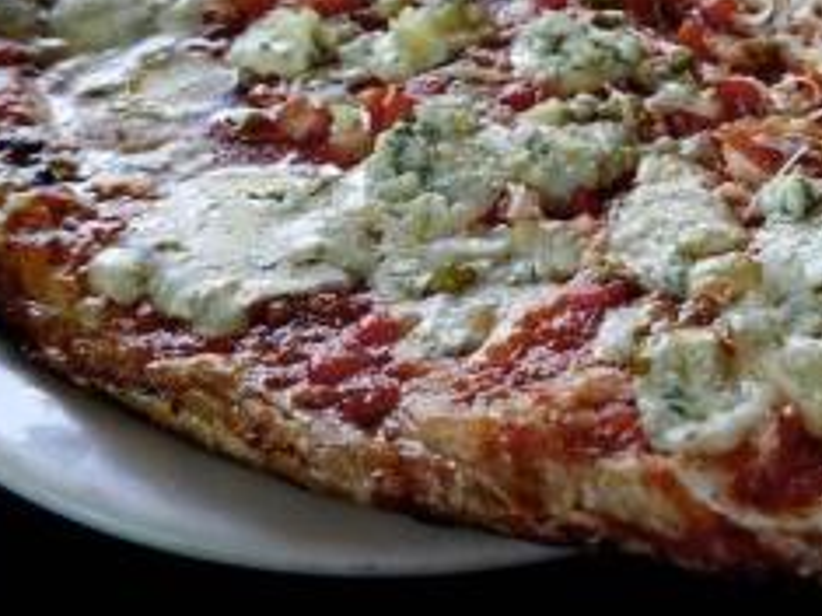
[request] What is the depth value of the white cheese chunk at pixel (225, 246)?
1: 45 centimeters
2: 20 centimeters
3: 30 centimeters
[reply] 1
